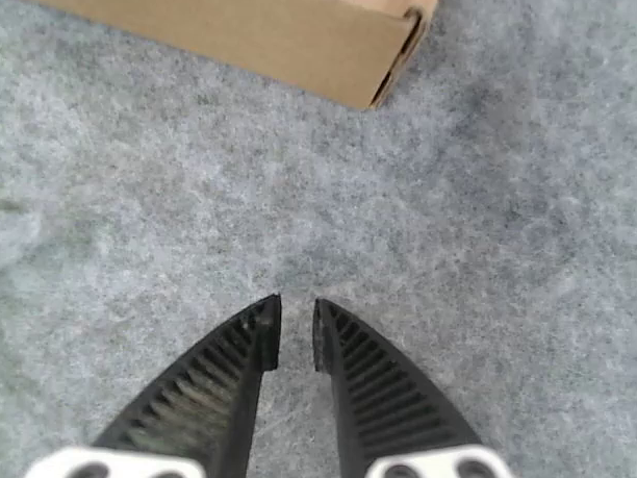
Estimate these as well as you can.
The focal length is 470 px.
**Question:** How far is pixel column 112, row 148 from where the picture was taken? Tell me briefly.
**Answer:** Pixel column 112, row 148 is at a depth of 16 cm.

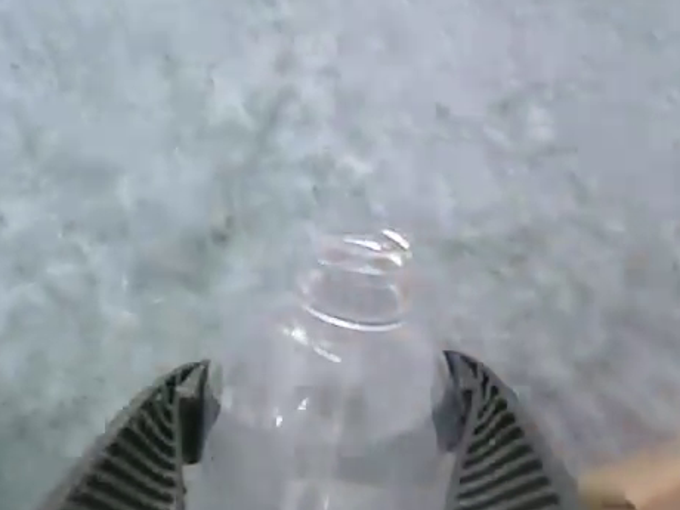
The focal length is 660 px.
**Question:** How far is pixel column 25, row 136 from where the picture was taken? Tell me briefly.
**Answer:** Pixel column 25, row 136 is at a depth of 24 cm.

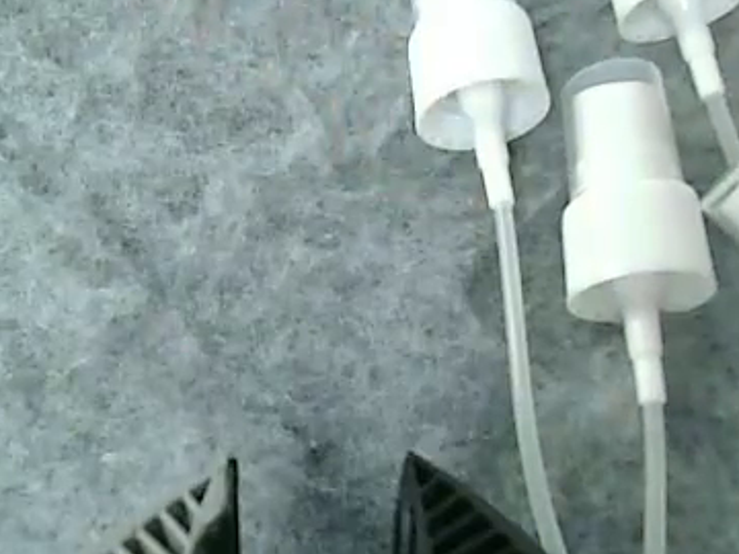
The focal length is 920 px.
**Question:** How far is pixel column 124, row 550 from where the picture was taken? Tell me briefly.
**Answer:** Pixel column 124, row 550 is at a depth of 10 cm.

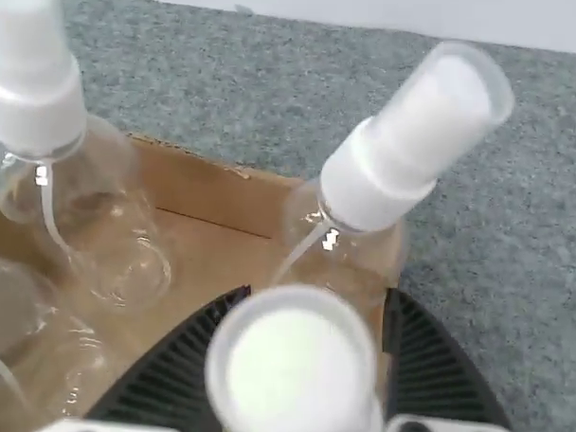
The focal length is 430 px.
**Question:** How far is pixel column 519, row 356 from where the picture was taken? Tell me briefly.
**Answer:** Pixel column 519, row 356 is at a depth of 25 cm.

